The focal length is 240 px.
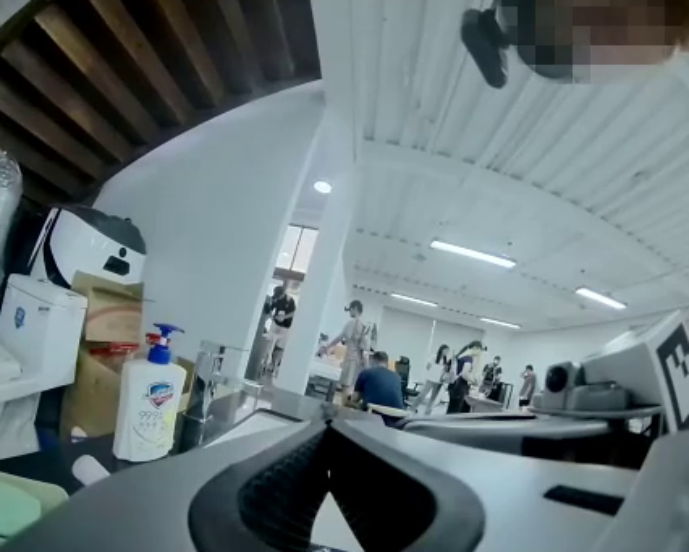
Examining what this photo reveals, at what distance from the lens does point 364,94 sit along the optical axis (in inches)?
66.12

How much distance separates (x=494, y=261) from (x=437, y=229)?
2.853 feet

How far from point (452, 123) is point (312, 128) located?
1.128m

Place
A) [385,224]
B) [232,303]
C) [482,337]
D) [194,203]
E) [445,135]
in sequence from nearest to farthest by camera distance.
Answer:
[232,303], [194,203], [445,135], [385,224], [482,337]

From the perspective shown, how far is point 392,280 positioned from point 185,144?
381.7cm

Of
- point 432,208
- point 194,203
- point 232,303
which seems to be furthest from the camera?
point 432,208

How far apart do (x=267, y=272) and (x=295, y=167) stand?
27.22 inches

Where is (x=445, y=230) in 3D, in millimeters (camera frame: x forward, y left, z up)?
(3297, -1399, 647)

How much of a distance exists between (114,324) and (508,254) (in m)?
4.317

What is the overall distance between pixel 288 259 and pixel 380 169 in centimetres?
326.5

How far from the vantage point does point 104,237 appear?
870 mm

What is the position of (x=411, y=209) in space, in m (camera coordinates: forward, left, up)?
(3.074, -0.854, 0.855)

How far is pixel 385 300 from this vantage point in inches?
194.15

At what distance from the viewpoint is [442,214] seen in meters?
2.982

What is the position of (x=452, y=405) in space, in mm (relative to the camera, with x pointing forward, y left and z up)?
(3208, -1656, -1904)

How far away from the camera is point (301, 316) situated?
2.095m

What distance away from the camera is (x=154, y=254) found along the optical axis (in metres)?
1.271

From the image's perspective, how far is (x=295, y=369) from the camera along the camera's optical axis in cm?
196.5

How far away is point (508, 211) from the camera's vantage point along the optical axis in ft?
8.253

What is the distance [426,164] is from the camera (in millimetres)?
2120

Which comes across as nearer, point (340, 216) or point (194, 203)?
point (194, 203)

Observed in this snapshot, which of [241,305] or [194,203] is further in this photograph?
[194,203]

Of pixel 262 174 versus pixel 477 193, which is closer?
pixel 262 174
